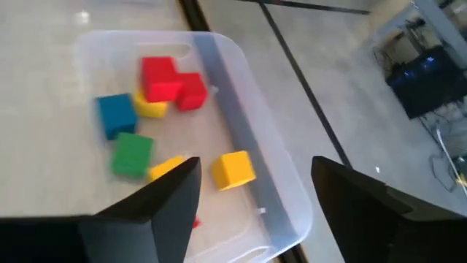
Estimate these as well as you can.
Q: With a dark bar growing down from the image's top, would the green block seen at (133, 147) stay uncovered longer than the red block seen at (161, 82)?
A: Yes
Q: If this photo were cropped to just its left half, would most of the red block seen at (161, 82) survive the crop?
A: Yes
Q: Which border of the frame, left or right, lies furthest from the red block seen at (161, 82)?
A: Right
